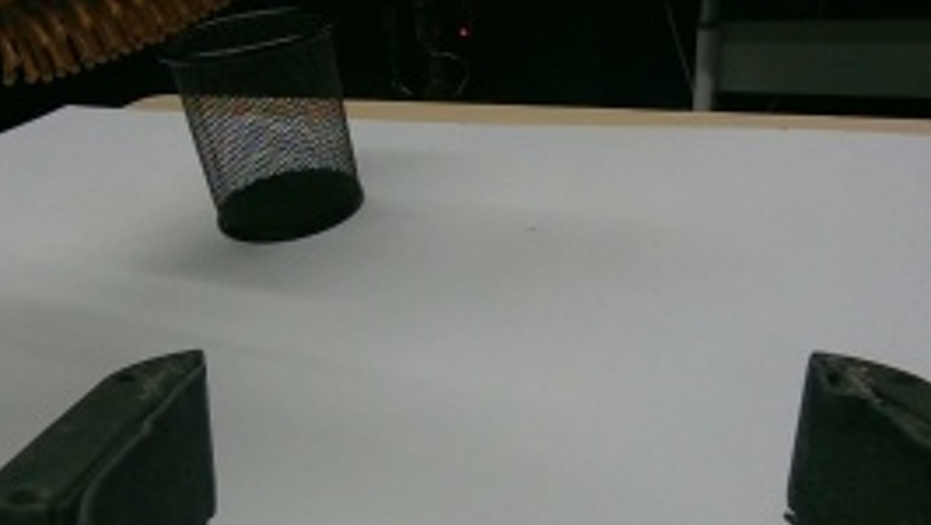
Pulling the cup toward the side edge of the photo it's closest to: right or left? Left
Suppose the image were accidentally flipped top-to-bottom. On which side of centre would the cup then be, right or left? Left
